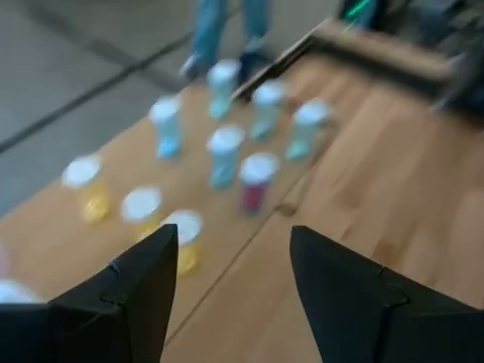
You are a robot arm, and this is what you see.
Input: how wide is the white cap @ (x=142, y=201), more than 5.7 cm?
Output: no
Input: Need depth of the white cap @ (x=142, y=201) from the camera. (Unit: centimeters) Tell me briefly.
Output: Close to 25.1 cm.
